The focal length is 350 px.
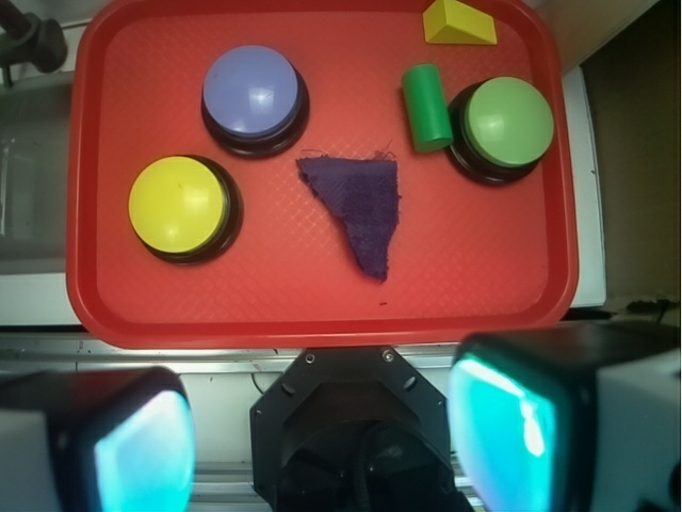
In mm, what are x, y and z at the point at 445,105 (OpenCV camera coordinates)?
(93, -119, 263)

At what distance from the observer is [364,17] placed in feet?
0.958

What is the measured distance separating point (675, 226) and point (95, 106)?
1.500 feet

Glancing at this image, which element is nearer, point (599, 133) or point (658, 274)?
point (658, 274)

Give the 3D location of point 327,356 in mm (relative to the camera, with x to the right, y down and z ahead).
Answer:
(3, 72, 265)

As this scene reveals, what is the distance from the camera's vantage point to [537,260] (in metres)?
0.284

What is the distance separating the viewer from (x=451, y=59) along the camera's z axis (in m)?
0.291

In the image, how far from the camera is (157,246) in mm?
248

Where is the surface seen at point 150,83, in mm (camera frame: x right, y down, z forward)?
(-145, -149, 284)

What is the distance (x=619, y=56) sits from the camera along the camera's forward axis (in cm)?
25.6

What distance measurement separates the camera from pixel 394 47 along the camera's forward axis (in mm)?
291

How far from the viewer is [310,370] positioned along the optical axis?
261 millimetres

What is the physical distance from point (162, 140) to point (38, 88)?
13.9cm

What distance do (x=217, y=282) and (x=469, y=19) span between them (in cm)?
30.1

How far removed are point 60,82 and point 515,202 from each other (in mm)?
409

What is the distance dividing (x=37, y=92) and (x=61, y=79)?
0.026 metres

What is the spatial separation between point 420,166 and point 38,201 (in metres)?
0.328

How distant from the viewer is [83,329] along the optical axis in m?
0.279

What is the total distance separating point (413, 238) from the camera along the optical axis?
0.281 m
